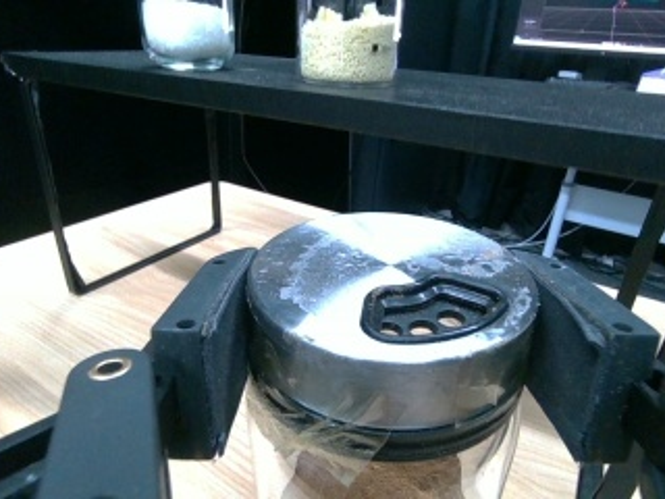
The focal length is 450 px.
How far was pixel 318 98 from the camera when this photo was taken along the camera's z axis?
0.716 ft

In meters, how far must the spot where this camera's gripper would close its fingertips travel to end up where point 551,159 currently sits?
0.104

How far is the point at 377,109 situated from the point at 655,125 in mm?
112

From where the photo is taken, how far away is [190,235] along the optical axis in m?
0.579

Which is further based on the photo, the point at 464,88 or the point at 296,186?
the point at 296,186

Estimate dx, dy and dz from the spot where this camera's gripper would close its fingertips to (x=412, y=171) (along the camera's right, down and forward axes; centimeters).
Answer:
(33.2, -33.9, 181.0)

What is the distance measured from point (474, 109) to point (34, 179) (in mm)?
1288

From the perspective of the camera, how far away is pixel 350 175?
1.607 m

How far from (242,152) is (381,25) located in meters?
1.428

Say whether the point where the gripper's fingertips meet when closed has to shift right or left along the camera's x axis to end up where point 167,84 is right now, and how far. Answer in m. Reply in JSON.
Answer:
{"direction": "left", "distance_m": 0.110}

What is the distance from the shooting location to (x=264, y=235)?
584 mm

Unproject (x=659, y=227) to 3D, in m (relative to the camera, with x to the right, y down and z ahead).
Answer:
(0.238, -0.016, 0.321)

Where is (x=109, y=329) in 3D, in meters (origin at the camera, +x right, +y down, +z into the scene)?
(-0.195, 0.070, 0.397)

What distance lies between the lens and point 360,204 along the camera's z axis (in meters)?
1.656

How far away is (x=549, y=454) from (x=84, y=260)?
0.487 meters

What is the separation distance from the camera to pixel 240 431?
0.302 meters

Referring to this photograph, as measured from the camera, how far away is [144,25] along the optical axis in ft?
0.941

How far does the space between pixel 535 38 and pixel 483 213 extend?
798 mm

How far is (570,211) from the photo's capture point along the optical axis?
66.89 inches

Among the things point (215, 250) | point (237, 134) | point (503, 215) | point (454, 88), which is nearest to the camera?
point (454, 88)

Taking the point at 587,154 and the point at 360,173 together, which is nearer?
the point at 587,154

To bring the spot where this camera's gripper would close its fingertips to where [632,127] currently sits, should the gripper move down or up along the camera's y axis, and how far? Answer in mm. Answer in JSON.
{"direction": "up", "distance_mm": 53}

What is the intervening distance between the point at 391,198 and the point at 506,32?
876mm

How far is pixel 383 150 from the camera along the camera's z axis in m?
1.605

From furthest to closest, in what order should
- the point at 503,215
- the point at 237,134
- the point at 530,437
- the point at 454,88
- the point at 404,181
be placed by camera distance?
the point at 503,215 → the point at 404,181 → the point at 237,134 → the point at 530,437 → the point at 454,88

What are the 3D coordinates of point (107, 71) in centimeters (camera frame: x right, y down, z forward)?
(-14.7, -11.6, 29.6)

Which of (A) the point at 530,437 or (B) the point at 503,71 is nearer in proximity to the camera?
(A) the point at 530,437
